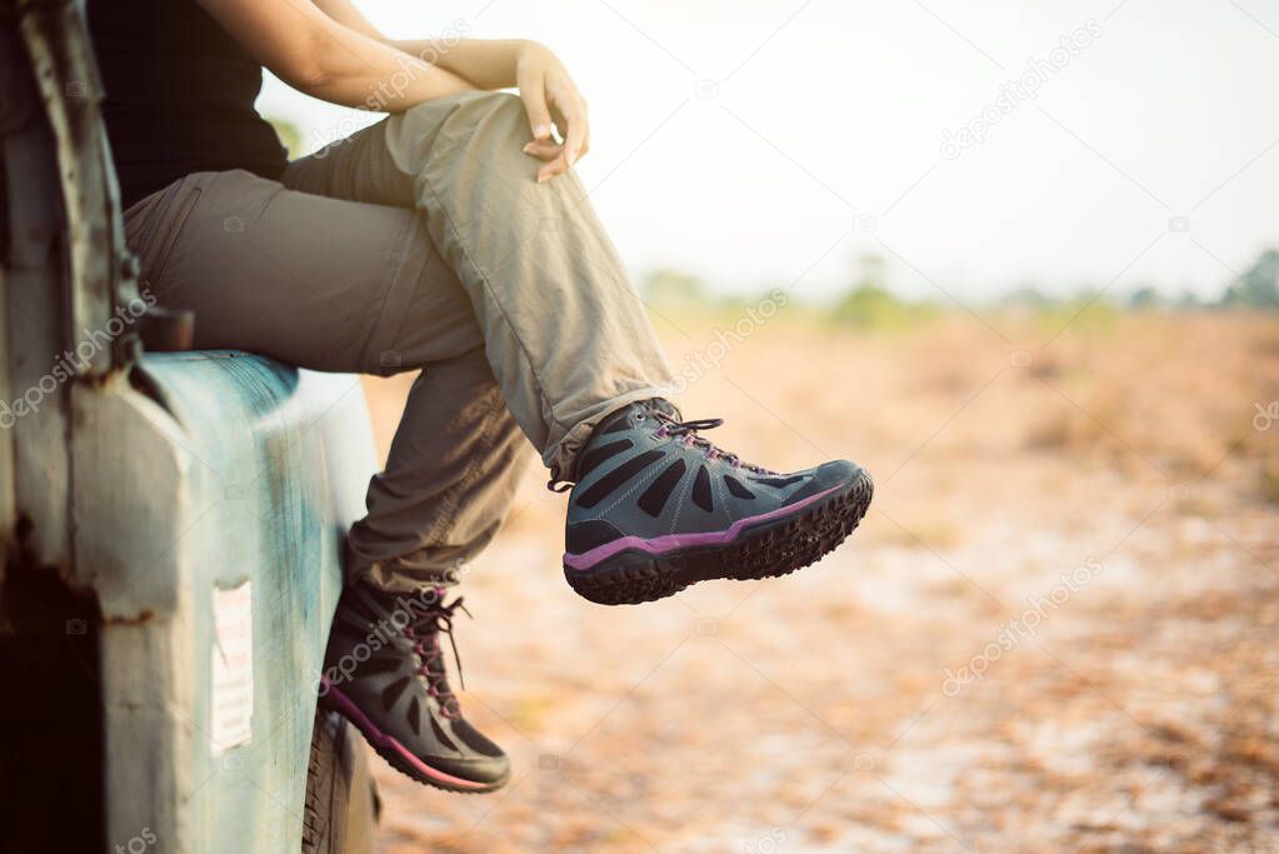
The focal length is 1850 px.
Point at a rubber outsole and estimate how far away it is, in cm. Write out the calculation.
Location: (730, 558)
Opposite edges: (579, 593), (869, 507)
Span in pixels = sqrt((869 - 579)^2 + (593 - 507)^2) = 302 px
Real span: about 27.7 cm
Distance from the camera = focal length * real span / span in pixels = 1850 * 27.7 / 302 = 169.7 cm
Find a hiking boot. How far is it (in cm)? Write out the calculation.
Location: (695, 509)
Opposite edges: (569, 512), (867, 509)
Span in pixels = sqrt((867 - 569)^2 + (512 - 509)^2) = 298 px
Real span: about 27.2 cm
Distance from the camera = focal length * real span / span in pixels = 1850 * 27.2 / 298 = 168.9 cm
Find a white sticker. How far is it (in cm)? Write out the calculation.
Location: (231, 669)
Opposite edges: (229, 749), (236, 587)
Span in pixels = sqrt((236 - 229)^2 + (749 - 587)^2) = 162 px
Real span: about 12.5 cm
Distance from the camera = focal length * real span / span in pixels = 1850 * 12.5 / 162 = 142.7 cm
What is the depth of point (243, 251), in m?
1.762
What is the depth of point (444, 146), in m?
1.796
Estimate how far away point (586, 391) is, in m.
1.704
